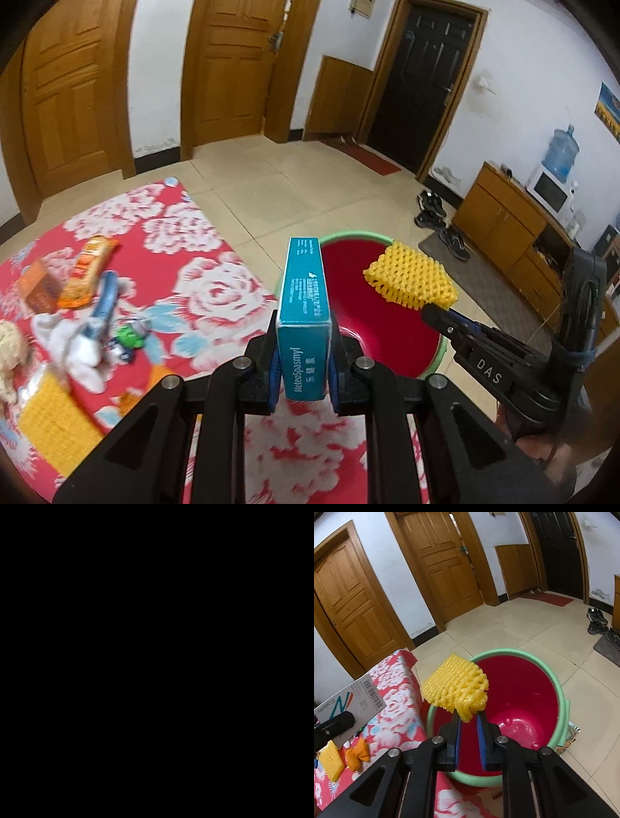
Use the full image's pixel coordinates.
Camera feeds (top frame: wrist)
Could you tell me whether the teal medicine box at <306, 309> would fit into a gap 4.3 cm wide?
yes
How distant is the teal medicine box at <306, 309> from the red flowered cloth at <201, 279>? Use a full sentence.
The direct distance between the red flowered cloth at <201, 279> and the teal medicine box at <306, 309> works out to 18.0 cm.
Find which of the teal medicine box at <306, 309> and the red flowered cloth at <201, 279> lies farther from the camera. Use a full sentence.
In terms of distance to the camera, between the teal medicine box at <306, 309> and the red flowered cloth at <201, 279> the larger belongs to the red flowered cloth.
